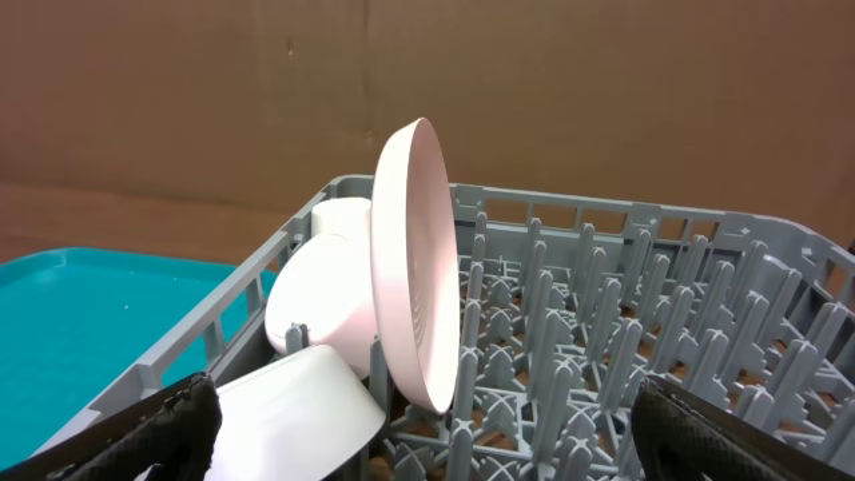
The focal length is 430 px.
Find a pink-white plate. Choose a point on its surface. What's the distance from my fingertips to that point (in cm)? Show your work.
Where the fingertips would meet: pixel (422, 397), depth ~ 9.5 cm
Pink-white plate: pixel (396, 261), depth ~ 19.7 cm
Ahead = object depth - fingertip depth = 19.7 - 9.5 = 10.2 cm
Right of the fingertips ~ -1.2 cm
Down from the fingertips ~ -2.5 cm
Total distance = sqrt(ahead**2 + right**2 + down**2) = sqrt(10.2**2 + (-1.2)**2 + (-2.5)**2) = 10.6 cm
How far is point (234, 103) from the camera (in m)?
0.609
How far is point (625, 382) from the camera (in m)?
0.302
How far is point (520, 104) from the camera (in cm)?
56.1
